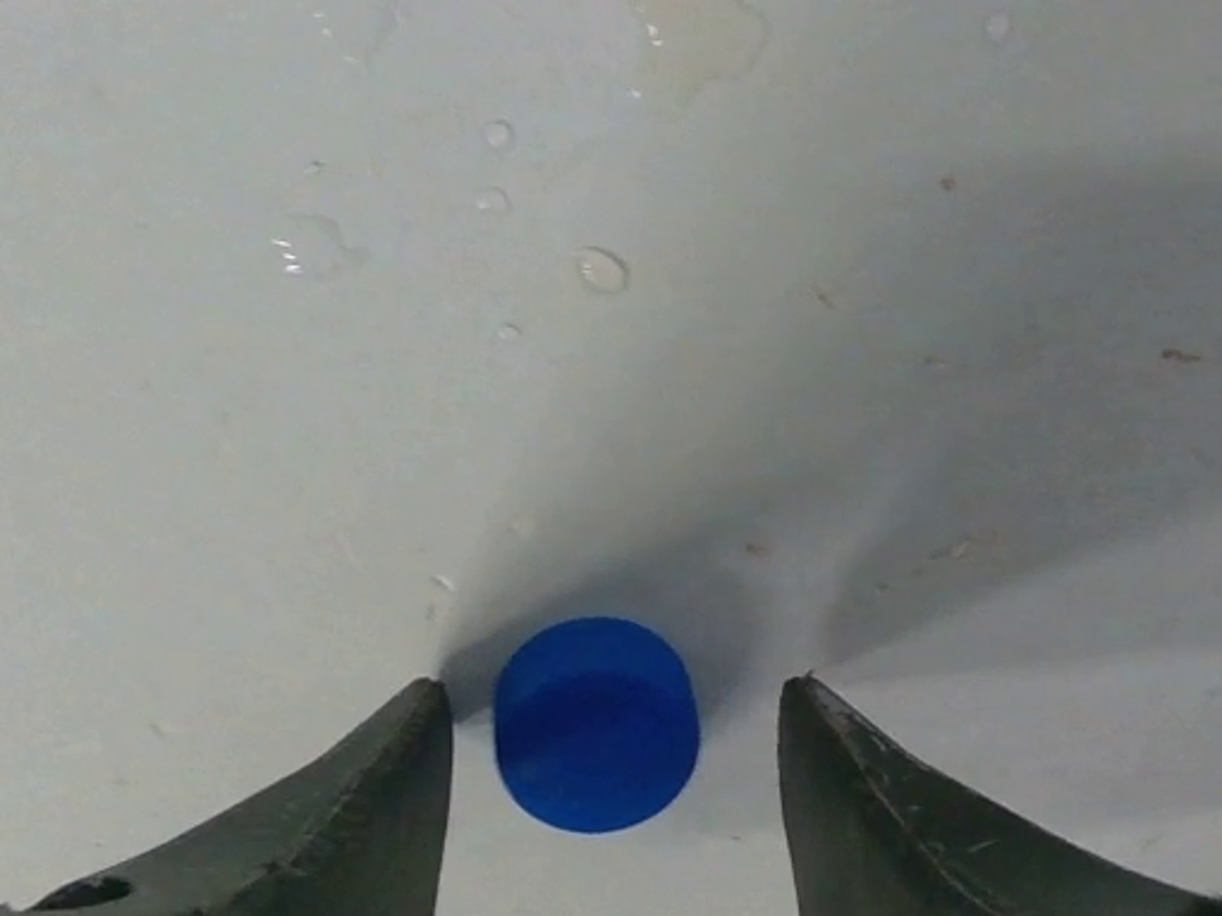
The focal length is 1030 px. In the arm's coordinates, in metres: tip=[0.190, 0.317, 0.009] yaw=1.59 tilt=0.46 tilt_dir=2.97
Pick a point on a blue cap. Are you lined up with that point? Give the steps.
Blue cap: pixel (596, 709)
Spot straight below the gripper: (611, 696)
Error right in the image ≈ -0.002 m
Error up in the image ≈ 0.002 m
Image right, in the arm's axes = (cos(yaw), sin(yaw)) = (cos(1.59), sin(1.59)) = (-0.019, 1.000)
Image up, in the arm's axes = (-sin(yaw), cos(yaw)) = (-1.000, -0.019)
Move = error right × image right + error up × image up = -0.002 × (-0.019, 1.000) + 0.002 × (-1.000, -0.019) = (-0.002, -0.002) m
New position = tip + move = (0.190, 0.317) + (-0.002, -0.002) = (0.188, 0.315) m
Length of the move = √((-0.002)² + (-0.002)²) = 0.003 m
Lined up (within 0.02 m)? 0.003 < 0.02, so yes
